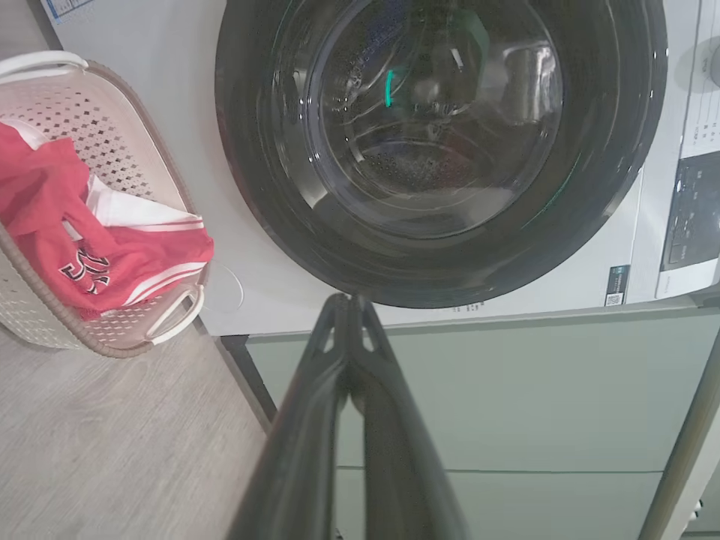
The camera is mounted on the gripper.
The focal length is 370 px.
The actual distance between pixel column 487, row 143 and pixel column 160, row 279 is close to 47 cm.
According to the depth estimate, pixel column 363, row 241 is 53 cm from the camera.
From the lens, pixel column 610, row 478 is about 75 cm away.
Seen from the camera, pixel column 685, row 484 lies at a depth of 68 cm.
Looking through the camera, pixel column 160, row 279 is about 50 cm away.
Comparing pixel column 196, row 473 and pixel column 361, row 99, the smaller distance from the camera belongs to pixel column 361, row 99.
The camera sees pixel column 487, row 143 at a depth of 48 cm.
